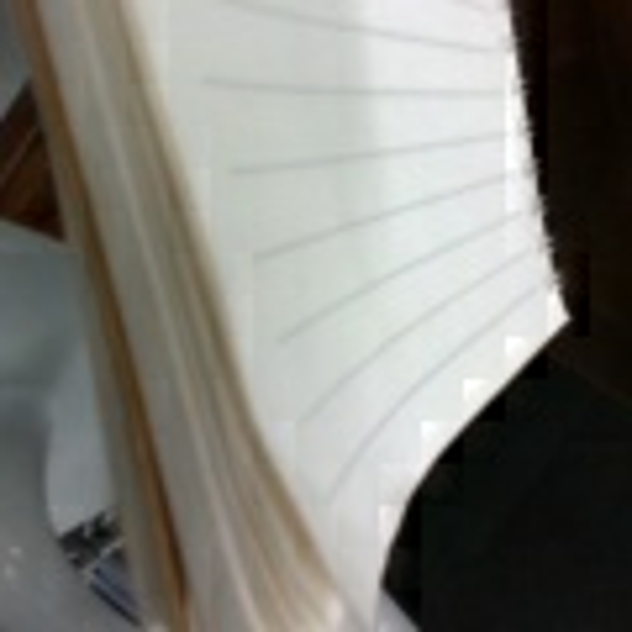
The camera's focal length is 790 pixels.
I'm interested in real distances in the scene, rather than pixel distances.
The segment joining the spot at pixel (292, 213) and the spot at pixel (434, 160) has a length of 4.4 cm.
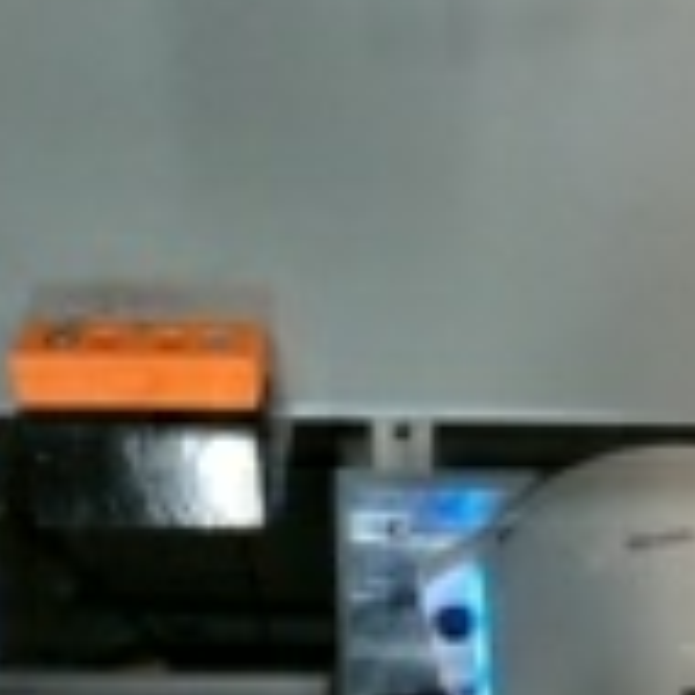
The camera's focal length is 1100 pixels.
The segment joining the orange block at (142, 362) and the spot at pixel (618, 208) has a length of 11.2 cm.
